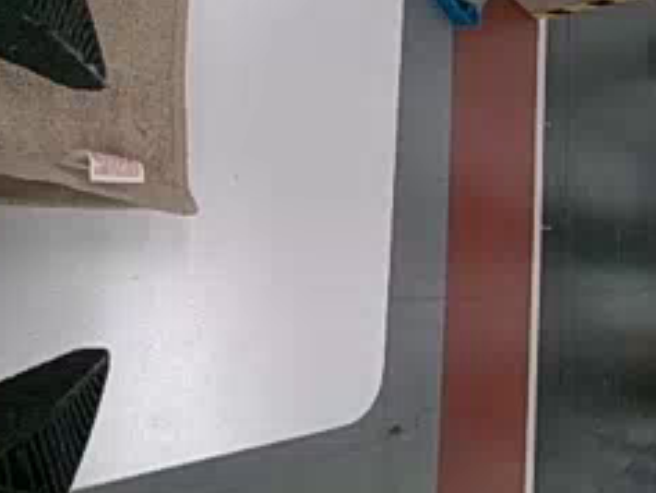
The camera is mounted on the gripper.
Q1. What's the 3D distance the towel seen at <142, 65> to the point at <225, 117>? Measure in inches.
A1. 2.5 inches.

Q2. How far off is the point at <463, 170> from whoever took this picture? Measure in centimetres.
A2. 229.4 centimetres.

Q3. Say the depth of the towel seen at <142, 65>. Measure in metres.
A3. 0.293 metres.

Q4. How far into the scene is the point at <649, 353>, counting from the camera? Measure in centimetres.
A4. 486.9 centimetres.

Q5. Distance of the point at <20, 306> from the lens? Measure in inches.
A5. 10.2 inches.

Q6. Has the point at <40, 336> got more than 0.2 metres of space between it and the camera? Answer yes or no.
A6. Yes.

